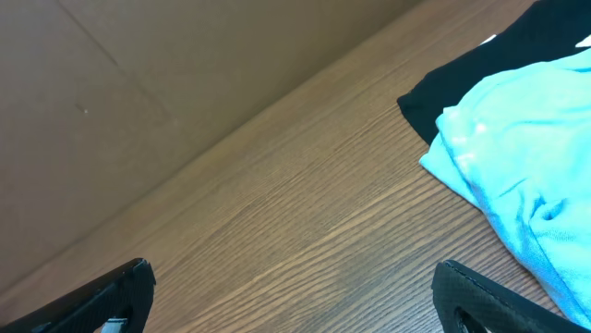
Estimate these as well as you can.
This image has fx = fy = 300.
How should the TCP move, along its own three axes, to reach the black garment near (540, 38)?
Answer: Using the gripper's own axes, the move from the fingertips to the black garment near (540, 38) is 0.282 m to the right, 0.062 m up and 0.299 m forward.
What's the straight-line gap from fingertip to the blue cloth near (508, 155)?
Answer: The gap from the gripper tips to the blue cloth near (508, 155) is around 0.225 m.
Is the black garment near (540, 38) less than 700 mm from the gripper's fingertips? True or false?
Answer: true
